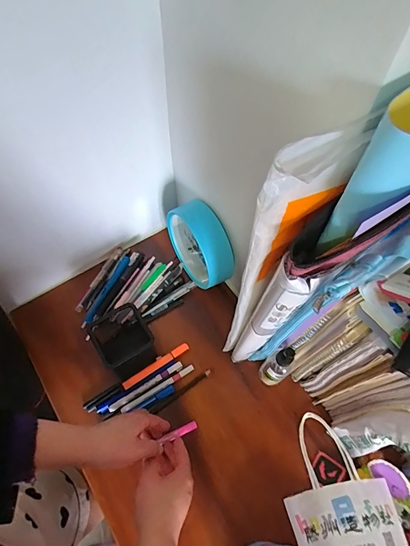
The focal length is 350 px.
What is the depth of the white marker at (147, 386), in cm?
57.0
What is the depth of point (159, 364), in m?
0.578
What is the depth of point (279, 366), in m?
0.502
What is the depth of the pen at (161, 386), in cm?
57.1
